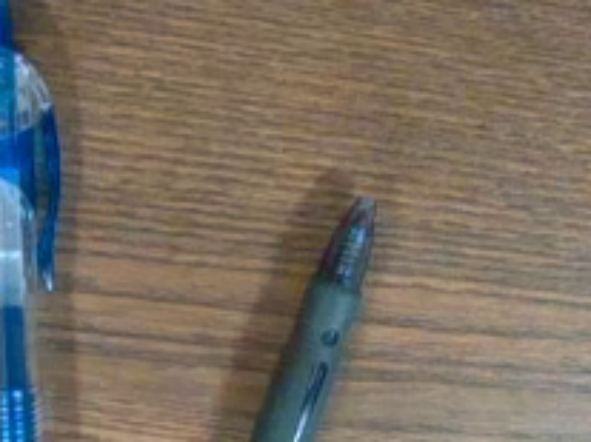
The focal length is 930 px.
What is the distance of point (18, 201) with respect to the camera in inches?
6.63

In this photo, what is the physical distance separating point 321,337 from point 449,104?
2.08 inches

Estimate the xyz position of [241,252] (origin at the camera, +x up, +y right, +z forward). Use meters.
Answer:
(-0.006, -0.011, 0.182)

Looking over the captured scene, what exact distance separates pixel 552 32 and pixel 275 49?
5.5 cm

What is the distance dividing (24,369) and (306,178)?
0.065 meters

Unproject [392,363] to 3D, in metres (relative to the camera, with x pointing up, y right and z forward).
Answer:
(-0.029, 0.019, 0.185)

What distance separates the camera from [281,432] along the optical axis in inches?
6.86

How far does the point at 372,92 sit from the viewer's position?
183 millimetres

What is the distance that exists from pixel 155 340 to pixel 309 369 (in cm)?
3.1

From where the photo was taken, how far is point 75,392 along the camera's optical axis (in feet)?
0.589

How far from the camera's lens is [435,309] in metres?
0.185

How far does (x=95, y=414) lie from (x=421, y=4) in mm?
103

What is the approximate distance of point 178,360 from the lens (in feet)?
0.594

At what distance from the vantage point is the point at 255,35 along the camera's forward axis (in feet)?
0.593

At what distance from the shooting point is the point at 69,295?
0.179 meters

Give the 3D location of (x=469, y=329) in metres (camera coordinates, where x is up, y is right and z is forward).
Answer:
(-0.022, 0.035, 0.186)

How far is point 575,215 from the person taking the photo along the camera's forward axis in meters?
0.187

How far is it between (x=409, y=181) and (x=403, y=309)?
26mm
